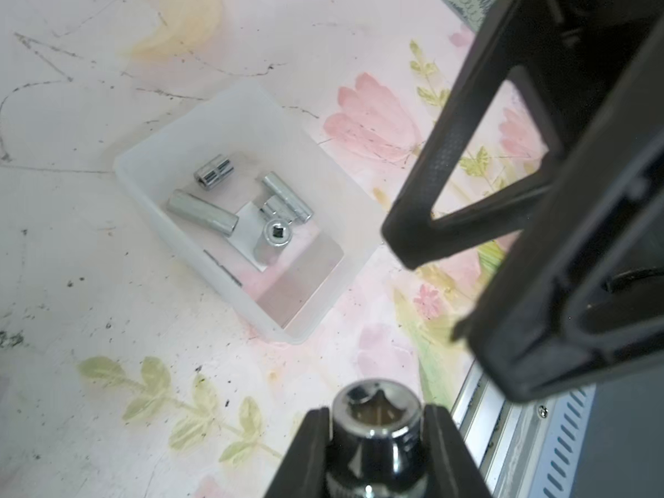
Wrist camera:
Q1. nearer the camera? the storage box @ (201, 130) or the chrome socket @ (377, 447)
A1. The chrome socket.

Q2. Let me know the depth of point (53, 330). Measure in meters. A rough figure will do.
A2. 0.25m.

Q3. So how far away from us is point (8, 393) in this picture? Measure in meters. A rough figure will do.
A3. 0.24m.

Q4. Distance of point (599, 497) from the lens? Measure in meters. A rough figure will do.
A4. 0.33m.

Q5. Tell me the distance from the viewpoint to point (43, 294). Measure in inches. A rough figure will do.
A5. 10in.

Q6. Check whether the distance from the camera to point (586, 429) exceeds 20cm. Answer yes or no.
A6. Yes.

